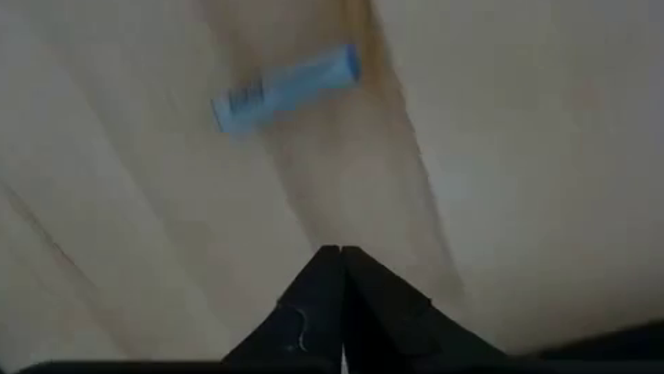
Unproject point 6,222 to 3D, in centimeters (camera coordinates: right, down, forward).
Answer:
(-11.8, 1.3, 15.2)

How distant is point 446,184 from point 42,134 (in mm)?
131

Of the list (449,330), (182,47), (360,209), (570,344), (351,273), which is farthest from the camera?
(570,344)

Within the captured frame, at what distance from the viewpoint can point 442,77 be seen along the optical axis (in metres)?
0.130

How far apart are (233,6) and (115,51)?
38mm

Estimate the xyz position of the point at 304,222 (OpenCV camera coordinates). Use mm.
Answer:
(-10, 12, 152)

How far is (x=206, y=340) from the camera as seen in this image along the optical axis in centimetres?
17.9

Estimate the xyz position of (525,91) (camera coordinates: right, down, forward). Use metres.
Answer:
(0.055, -0.027, 0.132)

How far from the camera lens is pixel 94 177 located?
14.4cm

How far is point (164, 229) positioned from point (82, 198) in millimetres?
30

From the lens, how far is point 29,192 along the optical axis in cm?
14.6

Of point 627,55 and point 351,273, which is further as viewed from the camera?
point 627,55

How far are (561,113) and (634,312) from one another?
0.088m

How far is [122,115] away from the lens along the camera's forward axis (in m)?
0.134

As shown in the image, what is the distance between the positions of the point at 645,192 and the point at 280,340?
13.8cm

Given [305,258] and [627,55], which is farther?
[305,258]

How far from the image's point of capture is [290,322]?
0.066 meters

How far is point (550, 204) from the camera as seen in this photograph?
5.89 inches

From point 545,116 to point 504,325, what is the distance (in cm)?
8.2

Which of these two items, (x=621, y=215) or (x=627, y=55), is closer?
(x=627, y=55)

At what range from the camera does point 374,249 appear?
158 mm

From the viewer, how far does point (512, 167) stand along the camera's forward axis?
14.3cm

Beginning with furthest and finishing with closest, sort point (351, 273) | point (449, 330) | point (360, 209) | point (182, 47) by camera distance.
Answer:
point (360, 209) → point (182, 47) → point (351, 273) → point (449, 330)
